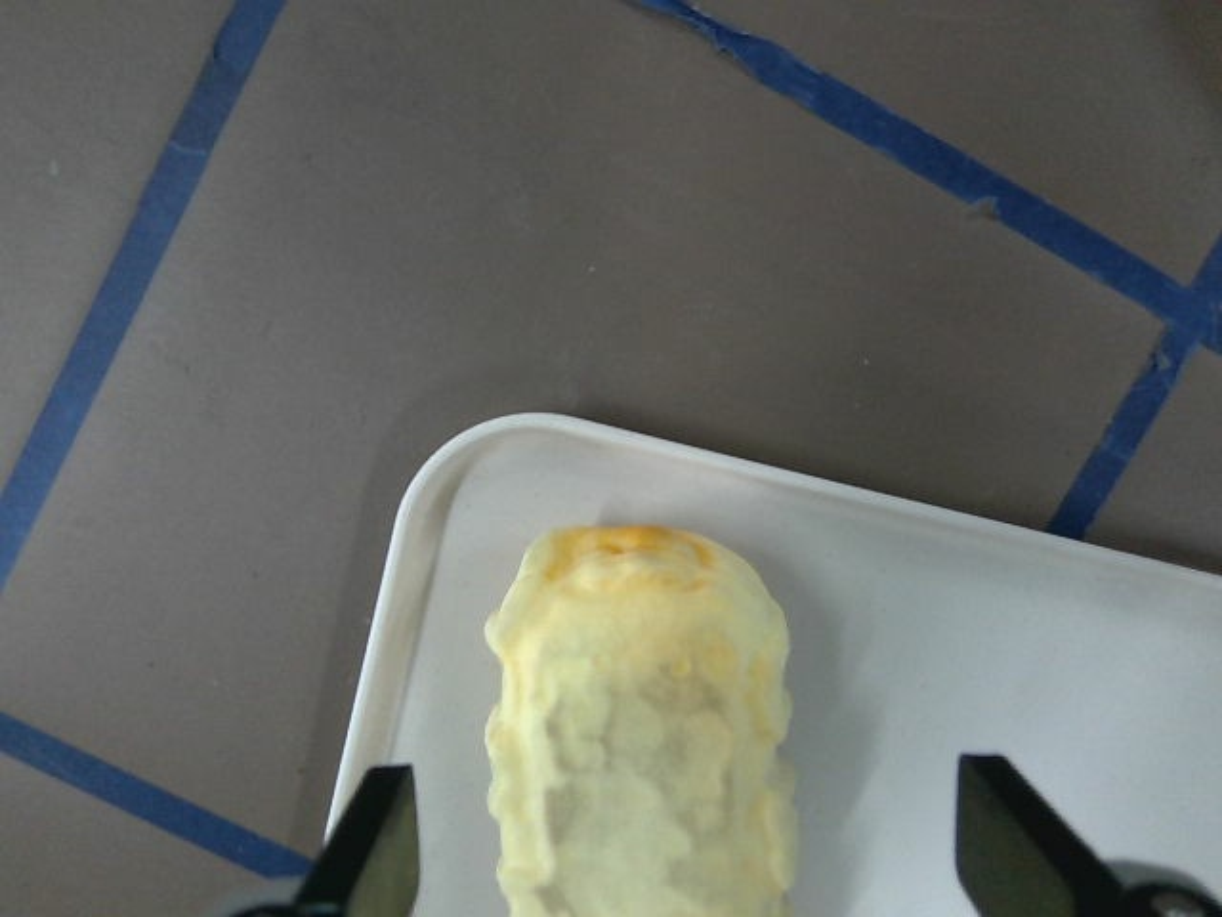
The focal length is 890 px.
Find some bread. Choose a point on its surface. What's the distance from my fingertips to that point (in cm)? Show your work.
Where the fingertips would meet: at (680, 778), depth ~ 16.0 cm
Bread: at (642, 793), depth ~ 18.5 cm
Ahead = object depth - fingertip depth = 18.5 - 16.0 = 2.5 cm
Right of the fingertips ~ -0.6 cm
Down from the fingertips ~ 1.2 cm
Straight-line distance = sqrt(ahead**2 + right**2 + down**2) = sqrt(2.5**2 + (-0.6)**2 + 1.2**2) = 2.8 cm
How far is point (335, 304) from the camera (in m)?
0.21
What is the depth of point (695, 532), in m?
0.22
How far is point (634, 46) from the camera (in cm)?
20.9
